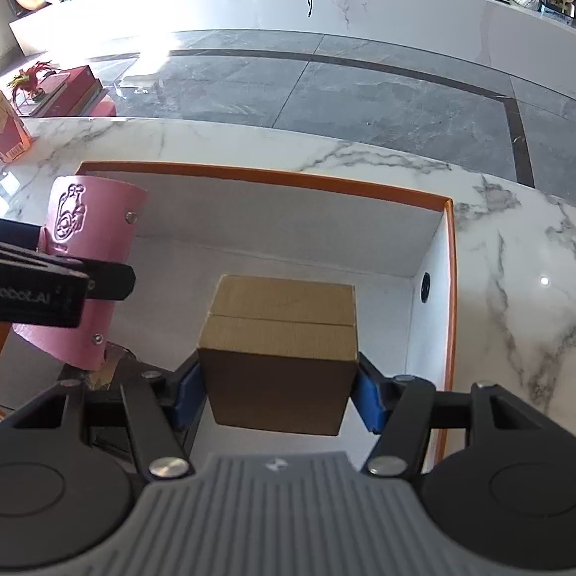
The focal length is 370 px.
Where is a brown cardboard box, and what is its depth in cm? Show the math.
Location: (278, 343)
Endpoints: (198, 348), (356, 362)
Size in the image = sqrt((356 - 198)^2 + (362 - 348)^2) = 159 px
Physical size ≈ 4.7 cm
Distance = focal length * physical size / size in the image = 370 * 4.7 / 159 = 10.9 cm
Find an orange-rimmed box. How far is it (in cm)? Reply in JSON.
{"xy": [209, 222], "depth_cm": 31.9}
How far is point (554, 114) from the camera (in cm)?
102.3
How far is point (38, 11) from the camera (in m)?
1.47
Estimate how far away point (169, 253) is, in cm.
35.6
